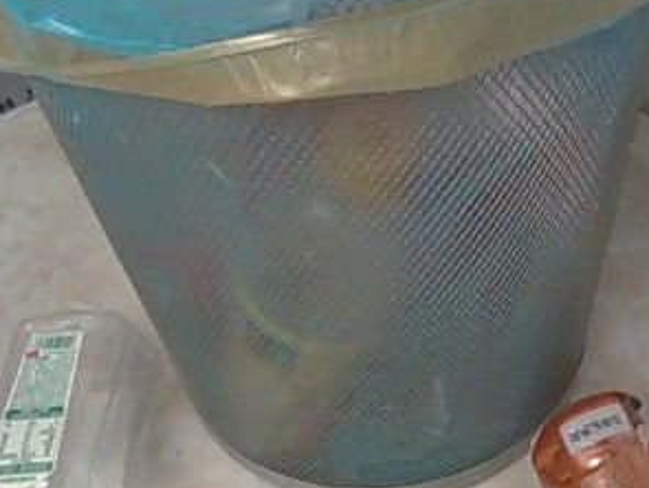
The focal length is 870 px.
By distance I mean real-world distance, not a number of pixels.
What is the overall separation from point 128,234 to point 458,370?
13.0cm

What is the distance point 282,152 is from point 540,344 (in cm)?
15.9

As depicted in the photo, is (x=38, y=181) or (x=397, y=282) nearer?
(x=397, y=282)

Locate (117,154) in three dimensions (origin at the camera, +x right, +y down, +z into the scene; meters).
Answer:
(-0.061, -0.026, 0.277)

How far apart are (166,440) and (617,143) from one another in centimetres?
27.0

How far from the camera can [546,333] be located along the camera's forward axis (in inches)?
13.64

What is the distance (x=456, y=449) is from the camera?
374 millimetres

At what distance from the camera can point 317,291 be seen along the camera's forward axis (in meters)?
0.294

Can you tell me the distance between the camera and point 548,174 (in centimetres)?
27.4

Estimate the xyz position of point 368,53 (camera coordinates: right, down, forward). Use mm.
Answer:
(11, -45, 214)

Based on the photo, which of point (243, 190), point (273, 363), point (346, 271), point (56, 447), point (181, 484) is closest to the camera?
point (243, 190)

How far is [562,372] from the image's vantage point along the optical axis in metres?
0.388

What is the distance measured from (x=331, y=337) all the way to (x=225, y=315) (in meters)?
0.040

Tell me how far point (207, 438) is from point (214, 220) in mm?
196

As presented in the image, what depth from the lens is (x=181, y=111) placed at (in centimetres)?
24.6

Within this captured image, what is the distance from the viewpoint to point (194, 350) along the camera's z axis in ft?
1.179

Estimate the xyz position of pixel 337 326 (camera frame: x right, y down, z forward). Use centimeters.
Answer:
(0.5, 2.9, 30.7)

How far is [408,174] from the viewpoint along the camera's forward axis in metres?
0.251

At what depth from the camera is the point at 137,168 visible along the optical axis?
27.6 cm

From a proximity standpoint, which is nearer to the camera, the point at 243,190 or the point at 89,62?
the point at 89,62

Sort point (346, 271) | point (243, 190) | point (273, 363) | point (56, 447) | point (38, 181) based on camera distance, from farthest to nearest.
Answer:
point (38, 181) → point (56, 447) → point (273, 363) → point (346, 271) → point (243, 190)

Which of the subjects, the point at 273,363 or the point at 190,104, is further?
the point at 273,363

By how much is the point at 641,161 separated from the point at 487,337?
287 millimetres
